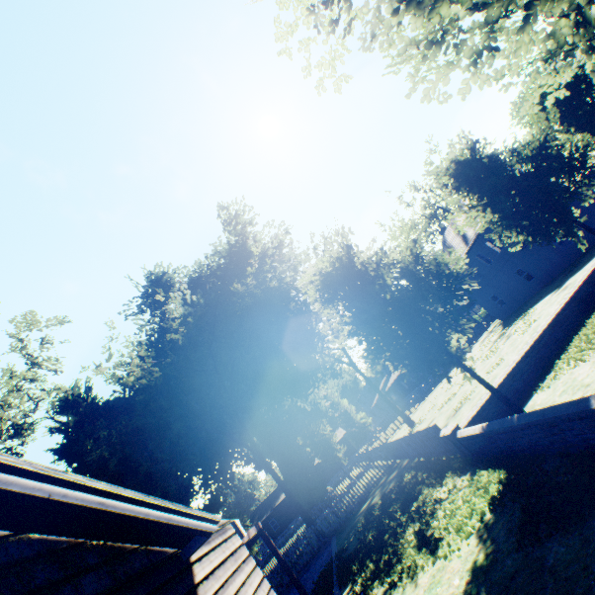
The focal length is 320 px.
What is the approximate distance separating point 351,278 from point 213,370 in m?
16.8

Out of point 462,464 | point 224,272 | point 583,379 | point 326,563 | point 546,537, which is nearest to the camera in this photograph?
point 546,537

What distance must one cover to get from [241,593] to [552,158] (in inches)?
569

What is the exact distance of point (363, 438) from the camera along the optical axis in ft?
210

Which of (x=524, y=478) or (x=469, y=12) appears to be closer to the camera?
(x=469, y=12)

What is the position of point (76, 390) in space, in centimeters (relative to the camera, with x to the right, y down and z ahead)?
(-2230, 942, 3246)

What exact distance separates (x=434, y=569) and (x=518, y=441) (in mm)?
3237

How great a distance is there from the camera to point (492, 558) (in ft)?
17.5

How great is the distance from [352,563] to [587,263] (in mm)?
20626

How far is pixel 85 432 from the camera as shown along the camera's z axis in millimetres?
28658

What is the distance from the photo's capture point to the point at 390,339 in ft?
30.0

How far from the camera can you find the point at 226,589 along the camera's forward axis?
16.3 ft

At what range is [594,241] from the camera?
21867 mm

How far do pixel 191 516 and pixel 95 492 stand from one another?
1739 millimetres

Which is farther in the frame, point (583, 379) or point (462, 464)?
point (462, 464)

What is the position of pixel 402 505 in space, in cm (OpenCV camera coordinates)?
(396, 780, 1188)

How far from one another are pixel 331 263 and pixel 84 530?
8.70 m

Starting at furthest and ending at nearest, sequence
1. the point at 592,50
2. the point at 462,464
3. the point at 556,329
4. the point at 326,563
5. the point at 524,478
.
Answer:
the point at 326,563 → the point at 556,329 → the point at 462,464 → the point at 524,478 → the point at 592,50

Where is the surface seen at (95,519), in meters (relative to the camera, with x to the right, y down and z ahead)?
(-2.04, 2.24, 3.25)

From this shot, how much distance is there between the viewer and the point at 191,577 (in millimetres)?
4423

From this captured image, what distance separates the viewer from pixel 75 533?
3169mm

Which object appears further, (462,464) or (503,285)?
(503,285)

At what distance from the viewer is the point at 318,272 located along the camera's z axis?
10.4m
